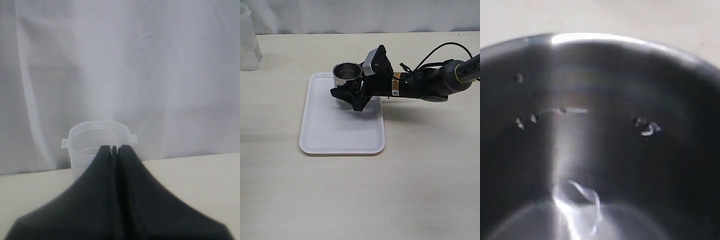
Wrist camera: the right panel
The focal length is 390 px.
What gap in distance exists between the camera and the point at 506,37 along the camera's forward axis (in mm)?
306

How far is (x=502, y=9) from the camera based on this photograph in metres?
0.346

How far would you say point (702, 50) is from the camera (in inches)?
11.68

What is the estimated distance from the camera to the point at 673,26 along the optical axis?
32.4 centimetres

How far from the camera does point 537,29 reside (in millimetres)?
318

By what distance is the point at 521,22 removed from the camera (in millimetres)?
326

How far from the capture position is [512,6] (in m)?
0.352

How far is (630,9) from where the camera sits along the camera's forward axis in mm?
348
